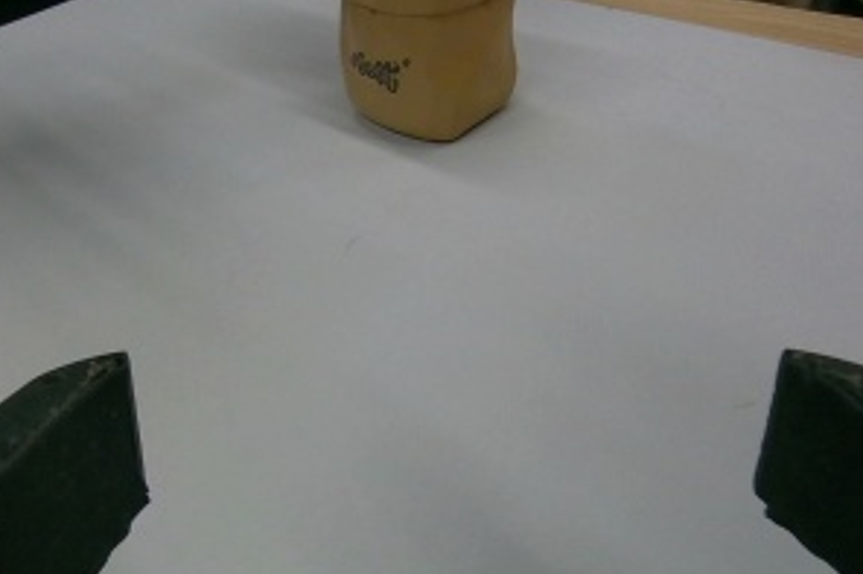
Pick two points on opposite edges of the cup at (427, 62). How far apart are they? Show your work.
Actual span ≈ 7.9 cm
Edges: (342, 62), (514, 62)
Span in the image = 514 - 342 = 172 px
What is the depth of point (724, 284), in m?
0.210
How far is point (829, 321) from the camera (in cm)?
19.3
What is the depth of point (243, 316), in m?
0.231
